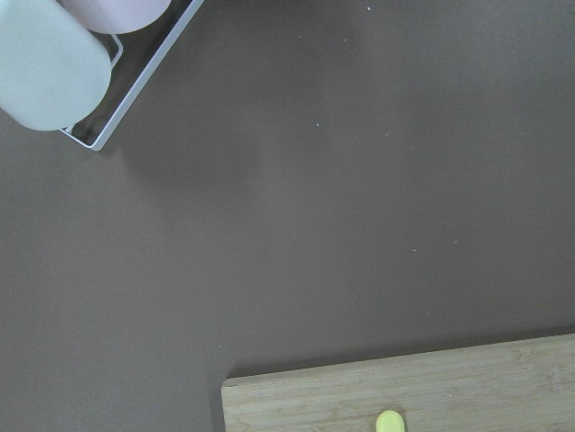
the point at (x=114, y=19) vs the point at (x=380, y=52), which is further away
The point at (x=380, y=52).
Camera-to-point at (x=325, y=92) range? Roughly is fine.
Roughly 0.36 metres.
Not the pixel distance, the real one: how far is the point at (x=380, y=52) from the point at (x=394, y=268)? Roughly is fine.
Roughly 0.18 metres.
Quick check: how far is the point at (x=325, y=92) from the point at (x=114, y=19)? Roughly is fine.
Roughly 0.17 metres.
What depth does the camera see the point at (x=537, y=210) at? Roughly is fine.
Roughly 0.36 metres.
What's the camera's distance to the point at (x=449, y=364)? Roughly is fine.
Roughly 0.33 metres.
